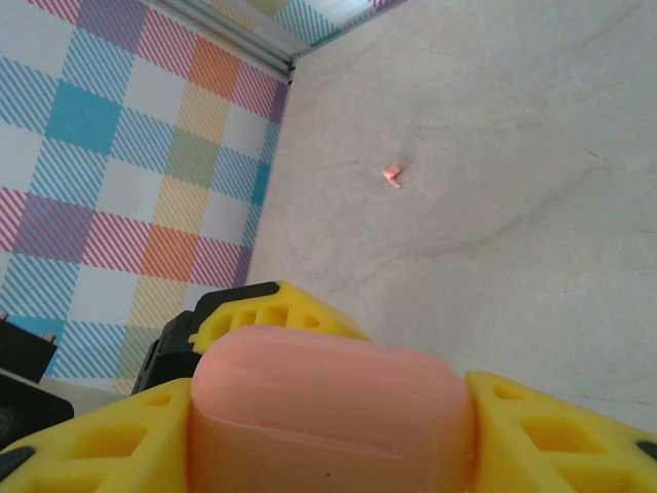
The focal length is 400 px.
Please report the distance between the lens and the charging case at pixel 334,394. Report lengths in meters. 0.069
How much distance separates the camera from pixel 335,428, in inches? 2.7
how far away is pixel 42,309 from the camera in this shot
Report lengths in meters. 0.589
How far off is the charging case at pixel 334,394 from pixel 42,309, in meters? 0.669
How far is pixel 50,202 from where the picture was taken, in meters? 0.590
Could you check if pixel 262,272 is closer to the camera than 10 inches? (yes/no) No
